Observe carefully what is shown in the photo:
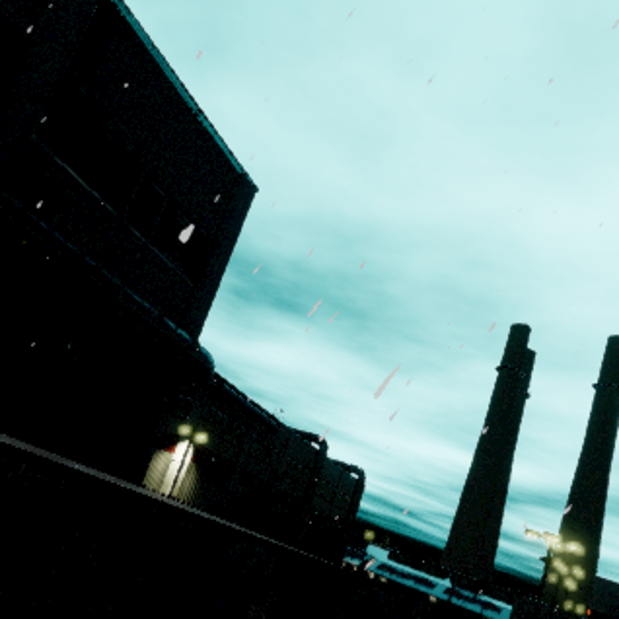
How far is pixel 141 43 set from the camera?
49.8 ft

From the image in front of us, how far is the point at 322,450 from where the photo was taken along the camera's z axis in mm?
65057

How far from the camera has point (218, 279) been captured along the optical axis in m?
19.1

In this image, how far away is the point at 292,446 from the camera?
62451mm

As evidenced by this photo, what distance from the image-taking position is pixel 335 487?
7387 cm
